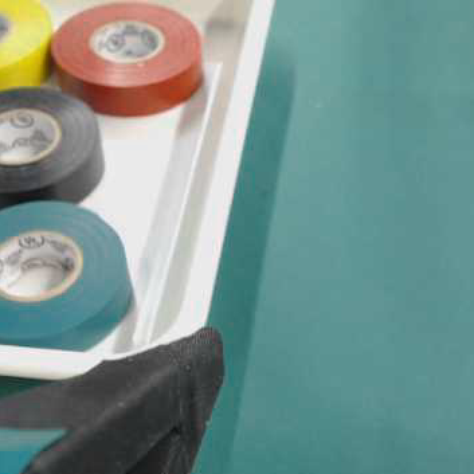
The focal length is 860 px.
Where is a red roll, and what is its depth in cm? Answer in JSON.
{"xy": [128, 57], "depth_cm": 43.6}
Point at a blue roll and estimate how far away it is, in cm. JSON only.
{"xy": [35, 275], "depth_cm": 36.2}
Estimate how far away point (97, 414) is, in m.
0.112
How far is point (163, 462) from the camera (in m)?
0.141
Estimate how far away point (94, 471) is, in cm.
10.7
